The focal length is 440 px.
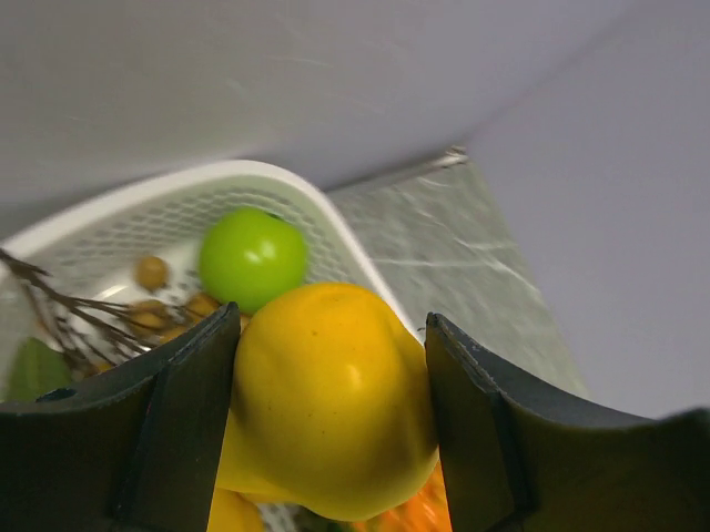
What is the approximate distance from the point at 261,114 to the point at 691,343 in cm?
45.9

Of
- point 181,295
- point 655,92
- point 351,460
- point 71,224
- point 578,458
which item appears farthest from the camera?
point 655,92

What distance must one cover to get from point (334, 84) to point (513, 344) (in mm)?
360

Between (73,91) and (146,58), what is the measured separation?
0.107ft

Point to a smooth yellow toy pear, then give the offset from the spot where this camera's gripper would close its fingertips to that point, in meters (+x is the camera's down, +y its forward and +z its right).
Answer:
(333, 443), offset (0.027, -0.038, 0.001)

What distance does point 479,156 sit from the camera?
0.551 metres

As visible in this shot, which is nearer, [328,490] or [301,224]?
[328,490]

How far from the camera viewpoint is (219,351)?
0.120 meters

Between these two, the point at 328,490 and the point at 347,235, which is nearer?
the point at 328,490

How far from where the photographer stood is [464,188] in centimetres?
53.3

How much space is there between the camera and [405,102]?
34.4 centimetres

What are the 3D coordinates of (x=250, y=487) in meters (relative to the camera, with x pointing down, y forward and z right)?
(0.069, 0.136, -0.033)

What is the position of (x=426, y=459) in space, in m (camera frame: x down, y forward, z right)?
(0.055, 0.124, 0.021)

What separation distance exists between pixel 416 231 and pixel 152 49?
340 mm

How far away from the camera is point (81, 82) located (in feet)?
0.566

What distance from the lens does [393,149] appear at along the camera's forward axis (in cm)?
44.2

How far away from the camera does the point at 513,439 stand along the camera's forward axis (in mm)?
70

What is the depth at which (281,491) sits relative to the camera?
0.403 feet
